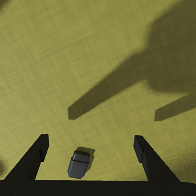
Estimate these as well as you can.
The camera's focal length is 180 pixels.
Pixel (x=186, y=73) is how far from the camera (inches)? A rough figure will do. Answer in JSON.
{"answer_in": 6}

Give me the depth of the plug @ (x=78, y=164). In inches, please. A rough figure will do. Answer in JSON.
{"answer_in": 7}

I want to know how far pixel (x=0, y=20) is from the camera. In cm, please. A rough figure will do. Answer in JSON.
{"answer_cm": 13}

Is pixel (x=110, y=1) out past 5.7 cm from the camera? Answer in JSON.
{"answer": true}

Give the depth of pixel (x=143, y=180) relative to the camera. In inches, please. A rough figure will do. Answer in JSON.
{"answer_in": 8}

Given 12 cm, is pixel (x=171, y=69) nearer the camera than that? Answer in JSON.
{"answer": false}

